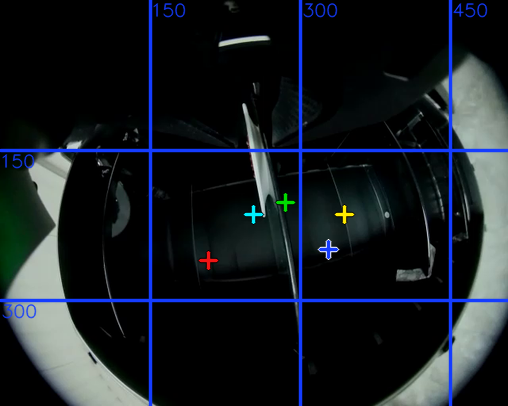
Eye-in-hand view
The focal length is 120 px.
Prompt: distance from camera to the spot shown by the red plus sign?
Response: 30.8cm

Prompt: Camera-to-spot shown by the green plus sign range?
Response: 33.4cm

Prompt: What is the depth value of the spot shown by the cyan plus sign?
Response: 33.4cm

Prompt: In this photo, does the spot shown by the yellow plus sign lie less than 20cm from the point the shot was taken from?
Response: no

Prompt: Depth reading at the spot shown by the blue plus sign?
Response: 28.9cm

